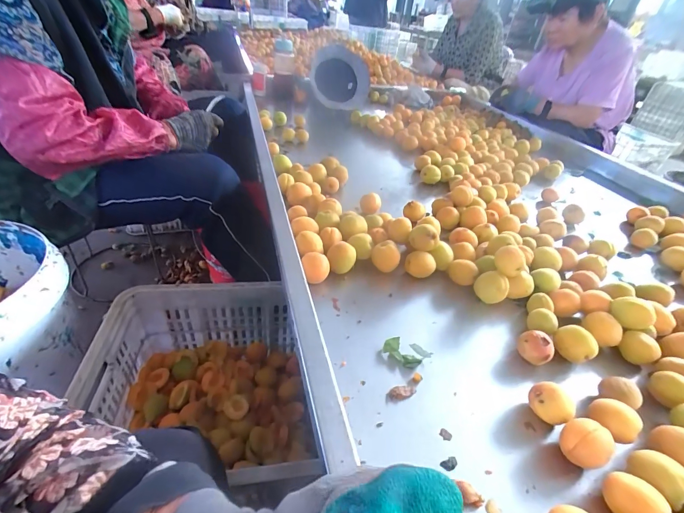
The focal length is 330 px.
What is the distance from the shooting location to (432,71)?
1769 mm

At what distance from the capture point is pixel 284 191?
66.0 cm

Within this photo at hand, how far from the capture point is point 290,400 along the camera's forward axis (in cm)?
66.6

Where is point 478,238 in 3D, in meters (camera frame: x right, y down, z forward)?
(0.245, -0.031, 0.595)

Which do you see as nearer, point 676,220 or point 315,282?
point 315,282

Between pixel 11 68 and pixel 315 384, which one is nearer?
pixel 315 384

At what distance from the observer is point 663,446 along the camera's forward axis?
329mm

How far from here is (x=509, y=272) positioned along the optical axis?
0.488 meters

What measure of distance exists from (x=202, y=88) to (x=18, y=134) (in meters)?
1.356

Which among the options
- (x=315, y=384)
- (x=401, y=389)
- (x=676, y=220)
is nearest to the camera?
(x=315, y=384)

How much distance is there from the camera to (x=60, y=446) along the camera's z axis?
20.0 cm

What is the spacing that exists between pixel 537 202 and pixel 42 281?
1.002 metres

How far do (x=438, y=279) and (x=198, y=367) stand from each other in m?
0.499

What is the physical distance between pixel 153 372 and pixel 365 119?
0.955 meters

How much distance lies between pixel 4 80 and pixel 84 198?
0.688ft

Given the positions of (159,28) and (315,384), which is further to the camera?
(159,28)

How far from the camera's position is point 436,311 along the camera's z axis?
1.655 feet

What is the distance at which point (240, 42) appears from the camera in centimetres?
208.4

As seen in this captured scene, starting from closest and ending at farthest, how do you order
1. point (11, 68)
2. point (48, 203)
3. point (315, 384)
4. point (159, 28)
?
point (315, 384) < point (11, 68) < point (48, 203) < point (159, 28)

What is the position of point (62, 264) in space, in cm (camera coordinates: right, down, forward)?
(-48.4, 1.5, 57.0)

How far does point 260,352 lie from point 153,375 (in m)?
0.210

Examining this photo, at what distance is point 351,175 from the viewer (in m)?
1.288

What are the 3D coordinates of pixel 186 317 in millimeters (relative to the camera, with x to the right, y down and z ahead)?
(-312, 123, 661)
